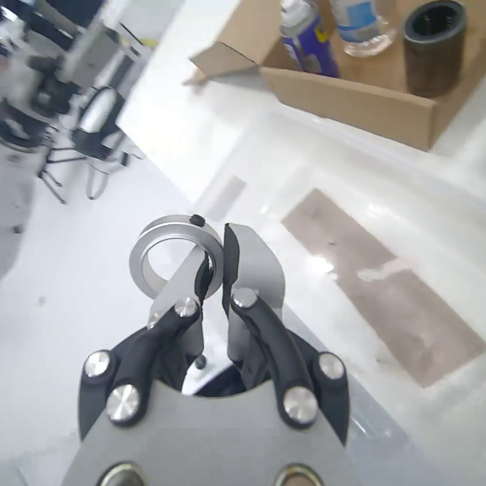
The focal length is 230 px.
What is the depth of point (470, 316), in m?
0.177
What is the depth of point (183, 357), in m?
0.088
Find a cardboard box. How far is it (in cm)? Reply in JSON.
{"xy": [369, 97], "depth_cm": 20.4}
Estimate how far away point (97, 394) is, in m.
0.062
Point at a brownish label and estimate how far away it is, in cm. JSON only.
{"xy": [422, 331], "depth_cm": 19.5}
